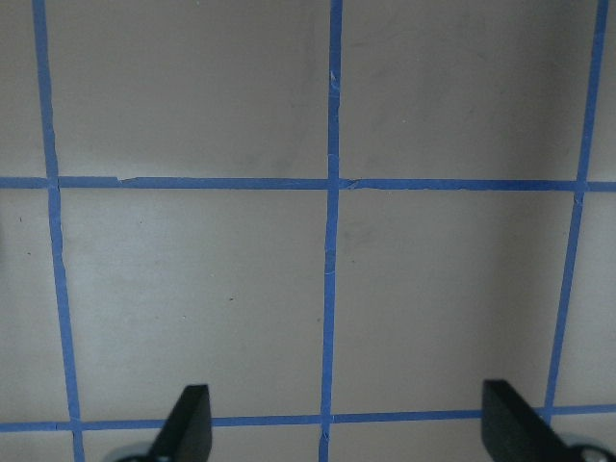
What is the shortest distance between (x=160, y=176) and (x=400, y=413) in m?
0.334

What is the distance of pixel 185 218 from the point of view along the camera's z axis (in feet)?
1.331

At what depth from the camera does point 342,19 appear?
1.253 ft

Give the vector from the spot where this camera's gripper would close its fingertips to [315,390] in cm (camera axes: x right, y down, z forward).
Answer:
(-0.7, 10.2, 28.9)

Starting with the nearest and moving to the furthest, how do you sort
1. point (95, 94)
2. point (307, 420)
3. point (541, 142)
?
point (95, 94), point (541, 142), point (307, 420)

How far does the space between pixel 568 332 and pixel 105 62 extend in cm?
50.8

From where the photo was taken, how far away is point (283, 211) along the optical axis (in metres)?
0.411

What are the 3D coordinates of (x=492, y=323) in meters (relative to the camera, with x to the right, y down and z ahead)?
(0.183, 0.093, 0.450)

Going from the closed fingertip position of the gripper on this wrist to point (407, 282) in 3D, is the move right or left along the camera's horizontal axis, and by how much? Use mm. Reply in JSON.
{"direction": "right", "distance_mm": 83}

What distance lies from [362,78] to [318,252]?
16.2 centimetres

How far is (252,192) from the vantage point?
406 mm

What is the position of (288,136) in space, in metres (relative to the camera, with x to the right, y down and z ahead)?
(-0.019, -0.084, 0.398)

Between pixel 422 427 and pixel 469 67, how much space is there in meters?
0.359

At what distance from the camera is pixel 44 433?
43.6 cm

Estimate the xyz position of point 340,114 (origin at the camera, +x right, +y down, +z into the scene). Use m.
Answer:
(0.027, -0.104, 0.398)

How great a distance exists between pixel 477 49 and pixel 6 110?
409mm

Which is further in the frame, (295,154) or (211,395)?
(211,395)

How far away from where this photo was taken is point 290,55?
385 millimetres

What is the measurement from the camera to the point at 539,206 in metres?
0.428

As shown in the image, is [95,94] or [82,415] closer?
[95,94]

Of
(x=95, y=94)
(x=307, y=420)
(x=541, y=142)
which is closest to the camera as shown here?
(x=95, y=94)

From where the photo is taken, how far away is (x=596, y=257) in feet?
1.454

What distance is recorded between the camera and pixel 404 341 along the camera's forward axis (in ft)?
1.464

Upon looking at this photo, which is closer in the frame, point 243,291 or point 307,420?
point 243,291

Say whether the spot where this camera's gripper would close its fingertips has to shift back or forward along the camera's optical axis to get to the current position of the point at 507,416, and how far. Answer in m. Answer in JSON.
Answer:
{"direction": "back", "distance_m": 0.035}

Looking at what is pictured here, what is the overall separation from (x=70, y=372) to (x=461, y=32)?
47.7cm

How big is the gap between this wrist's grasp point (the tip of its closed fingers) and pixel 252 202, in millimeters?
269
